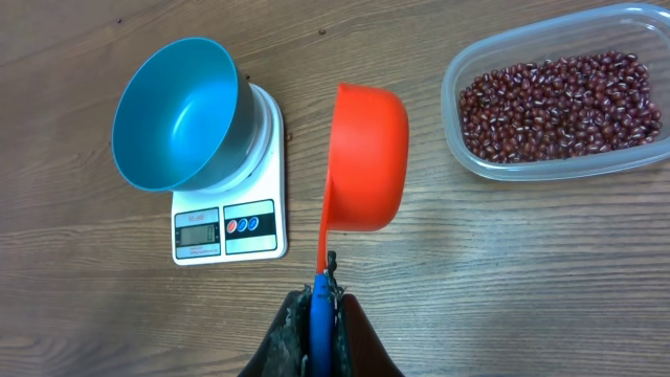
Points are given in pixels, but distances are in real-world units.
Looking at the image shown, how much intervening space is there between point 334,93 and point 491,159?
0.197 m

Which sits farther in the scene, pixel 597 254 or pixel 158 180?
pixel 158 180

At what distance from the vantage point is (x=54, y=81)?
2.102 ft

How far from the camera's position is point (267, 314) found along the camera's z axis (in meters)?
0.361

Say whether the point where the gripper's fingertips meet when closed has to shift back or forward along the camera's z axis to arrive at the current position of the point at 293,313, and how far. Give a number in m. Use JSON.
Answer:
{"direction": "back", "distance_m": 0.020}

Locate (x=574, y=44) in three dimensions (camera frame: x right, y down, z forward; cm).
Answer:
(19.0, -11.2, 26.5)

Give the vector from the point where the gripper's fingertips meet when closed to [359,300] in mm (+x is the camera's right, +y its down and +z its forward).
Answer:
(27, 74, 233)

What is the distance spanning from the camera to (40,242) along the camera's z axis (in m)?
0.536

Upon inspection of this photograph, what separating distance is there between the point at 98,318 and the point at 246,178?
0.956ft

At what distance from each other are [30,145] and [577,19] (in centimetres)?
82.1

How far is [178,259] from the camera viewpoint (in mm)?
404

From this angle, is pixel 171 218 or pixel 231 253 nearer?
pixel 231 253

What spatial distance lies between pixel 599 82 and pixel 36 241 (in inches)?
29.77

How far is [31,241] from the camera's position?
21.44 inches

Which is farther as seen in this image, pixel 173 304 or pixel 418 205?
pixel 173 304

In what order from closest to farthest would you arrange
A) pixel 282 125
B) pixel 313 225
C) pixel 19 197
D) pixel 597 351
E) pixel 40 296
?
1. pixel 597 351
2. pixel 313 225
3. pixel 282 125
4. pixel 40 296
5. pixel 19 197

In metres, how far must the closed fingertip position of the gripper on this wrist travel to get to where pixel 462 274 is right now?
0.240

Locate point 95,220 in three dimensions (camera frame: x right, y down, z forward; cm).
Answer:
(-35.1, 5.0, 50.1)

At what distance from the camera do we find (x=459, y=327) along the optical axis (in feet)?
0.957

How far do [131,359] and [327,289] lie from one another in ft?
1.486

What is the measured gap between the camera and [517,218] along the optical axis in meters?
0.295

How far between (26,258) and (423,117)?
25.17 inches

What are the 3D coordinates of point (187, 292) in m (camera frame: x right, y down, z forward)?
(-0.173, 0.127, 0.406)

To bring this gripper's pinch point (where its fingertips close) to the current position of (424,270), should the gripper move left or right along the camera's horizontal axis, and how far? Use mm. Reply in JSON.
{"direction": "right", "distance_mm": 85}

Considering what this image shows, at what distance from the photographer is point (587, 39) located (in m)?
0.260

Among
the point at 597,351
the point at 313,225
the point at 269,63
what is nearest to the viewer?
the point at 597,351

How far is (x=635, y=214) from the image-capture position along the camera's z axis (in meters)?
0.265
